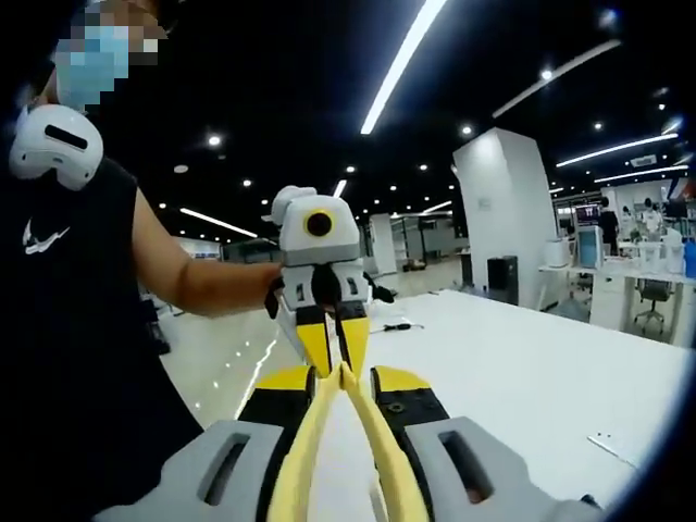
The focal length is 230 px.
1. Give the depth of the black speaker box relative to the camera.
roughly 226.3 cm
